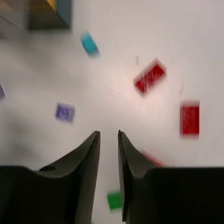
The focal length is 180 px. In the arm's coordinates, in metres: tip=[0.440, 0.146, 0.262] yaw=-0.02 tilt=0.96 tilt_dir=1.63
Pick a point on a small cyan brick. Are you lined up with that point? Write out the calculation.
Small cyan brick: at (89, 44)
Going straight down, the gripper lands at: (126, 130)
Error right in the picture: about -0.074 m
Error up in the picture: about 0.178 m
Picture right, in the arm's axes = (cos(yaw), sin(yaw)) = (cos(-0.02), sin(-0.02)) = (1.000, -0.020)
Picture up, in the arm's axes = (-sin(yaw), cos(yaw)) = (0.020, 1.000)
Move = error right * picture right + error up * picture up = -0.074 * (1.000, -0.020) + 0.178 * (0.020, 1.000) = (-0.070, 0.179) m
Goal = tip + move = (0.440, 0.146) + (-0.070, 0.179) = (0.370, 0.325) m
Length of the move = sqrt((-0.070)^2 + 0.179^2) = 0.192 m
Lined up (within 0.02 m)? 0.192 >= 0.02, so no
